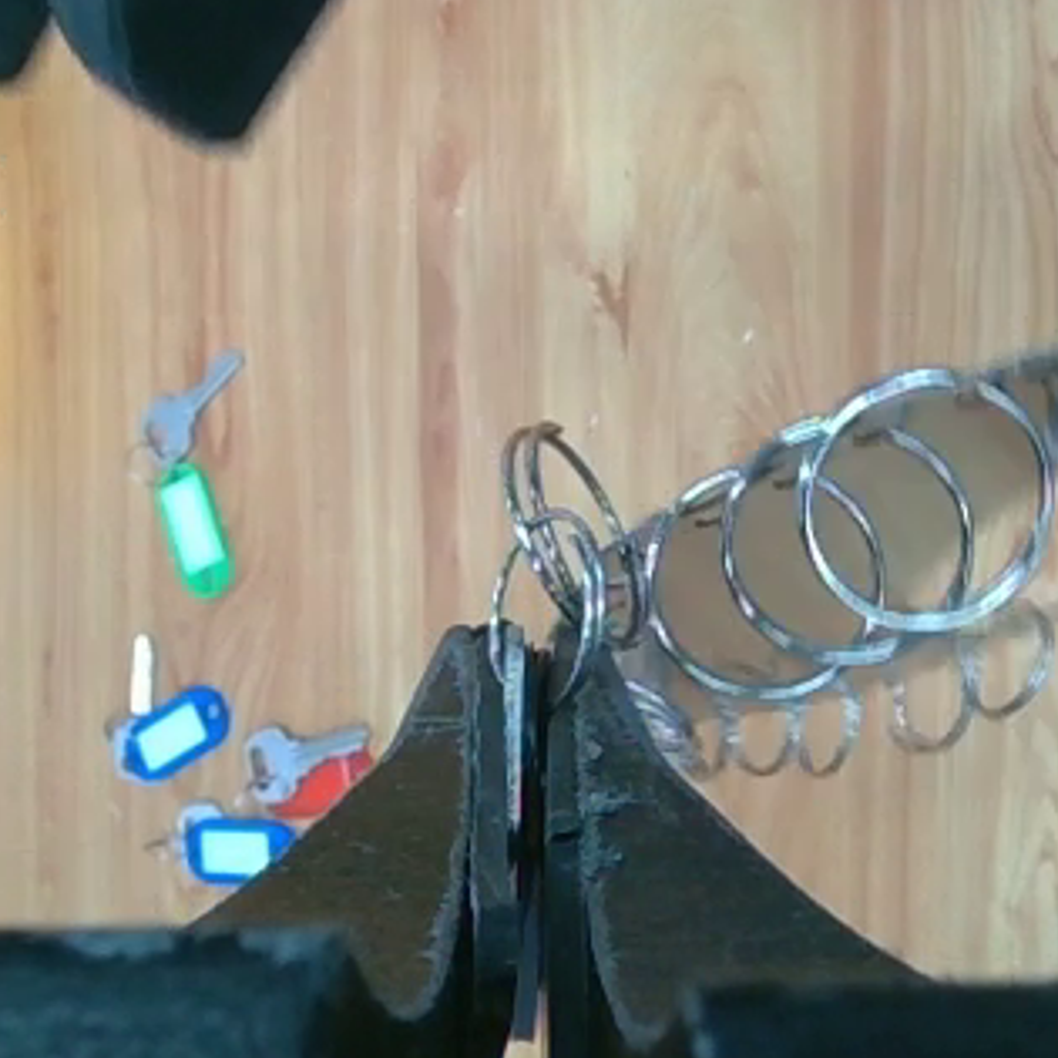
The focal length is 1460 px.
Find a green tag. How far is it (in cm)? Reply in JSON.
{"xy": [186, 502], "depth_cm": 50.8}
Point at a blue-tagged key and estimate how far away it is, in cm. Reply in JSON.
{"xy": [176, 730], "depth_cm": 51.1}
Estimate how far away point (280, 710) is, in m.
0.49
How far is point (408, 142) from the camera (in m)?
0.47
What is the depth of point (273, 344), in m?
0.50
